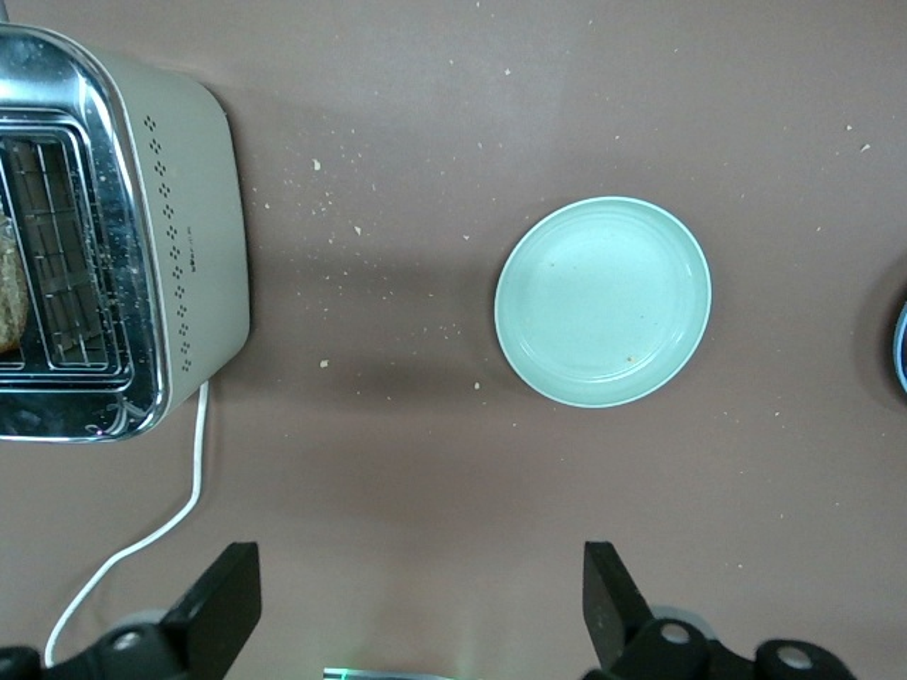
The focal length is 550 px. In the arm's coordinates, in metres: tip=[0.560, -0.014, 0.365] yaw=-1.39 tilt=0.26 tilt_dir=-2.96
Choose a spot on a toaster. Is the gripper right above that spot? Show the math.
Toaster: pixel (121, 248)
Where the gripper would land: (445, 277)
Error right in the image ≈ -0.187 m
Error up in the image ≈ 0.064 m
Image right, in the arm's axes = (cos(yaw), sin(yaw)) = (cos(-1.39), sin(-1.39)) = (0.180, -0.984)
Image up, in the arm's axes = (-sin(yaw), cos(yaw)) = (0.984, 0.180)
Move = error right · image right + error up · image up = -0.187 · (0.180, -0.984) + 0.064 · (0.984, 0.180) = (0.029, 0.196) m
New position = tip + move = (0.560, -0.014) + (0.029, 0.196) = (0.589, 0.182) m
Length of the move = √(0.029² + 0.196²) = 0.198 m
Lined up (within 0.02 m)? 0.198 ≥ 0.02, so no
